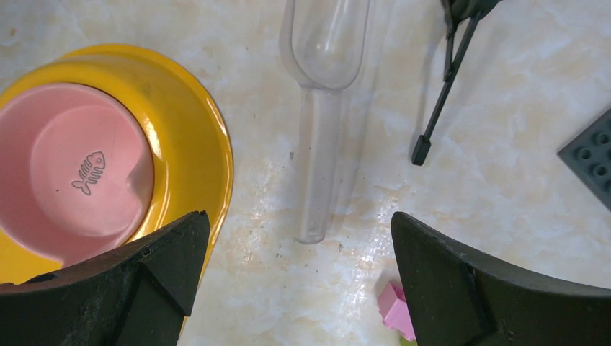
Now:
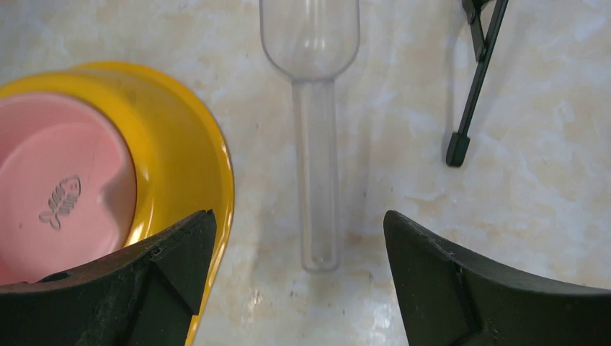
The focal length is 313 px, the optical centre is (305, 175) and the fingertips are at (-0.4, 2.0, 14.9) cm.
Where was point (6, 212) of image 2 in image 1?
[43, 178]
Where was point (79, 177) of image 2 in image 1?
[103, 153]
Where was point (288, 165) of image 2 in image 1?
[280, 152]
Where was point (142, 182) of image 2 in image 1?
[158, 164]
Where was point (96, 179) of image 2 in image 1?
[117, 156]
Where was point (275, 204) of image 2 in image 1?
[267, 184]
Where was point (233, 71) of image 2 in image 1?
[235, 63]
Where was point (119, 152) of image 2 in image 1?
[140, 142]
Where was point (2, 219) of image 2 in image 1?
[42, 183]
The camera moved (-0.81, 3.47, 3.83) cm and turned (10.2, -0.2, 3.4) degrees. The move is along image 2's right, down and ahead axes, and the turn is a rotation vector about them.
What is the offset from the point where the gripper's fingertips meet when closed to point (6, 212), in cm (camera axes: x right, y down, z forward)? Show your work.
Same point in image 1: (43, 178)
Lens distortion: small
With the camera's turn undone = (43, 178) rotated by (-10.2, 0.2, -3.4) degrees = (41, 250)
Parallax in y = 250 - 212 = 38 px
Pixels from centre = 250 - 175 = 75 px
Depth = (focal length * move down - pixels from centre * move ahead) / parallax = (313 * 3.47 - 75 * 3.83) / 38 = (1086.11 - 287.25) / 38 = 798.86 / 38 = 21.0 cm
Right of the camera ≈ -20.4 cm
Down from the camera ≈ 2.5 cm
From the fingertips = (right, down, depth) - fingertips = (-20.4, 2.5, 21.0) - (-0.4, 2.0, 14.9) = (-20.0, 0.5, 6.1) cm
Is that point where the fingertips would close? no
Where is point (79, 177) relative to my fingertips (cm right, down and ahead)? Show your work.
Same point in image 1: (103, 153)
Lens distortion: small
With the camera's turn undone = (103, 153) rotated by (-10.2, 0.2, -3.4) degrees = (104, 221)
Parallax in y = 221 - 177 = 44 px
Pixels from centre = 221 - 175 = 46 px
Depth = (focal length * move down - pixels from centre * move ahead) / parallax = (313 * 3.47 - 46 * 3.83) / 44 = (1086.11 - 176.18) / 44 = 909.93 / 44 = 20.7 cm
Right of the camera ≈ -15.2 cm
Down from the camera ≈ 0.2 cm
From the fingertips = (right, down, depth) - fingertips = (-15.2, 0.2, 20.7) - (-0.4, 2.0, 14.9) = (-14.8, -1.8, 5.8) cm
Is that point where the fingertips would close? no
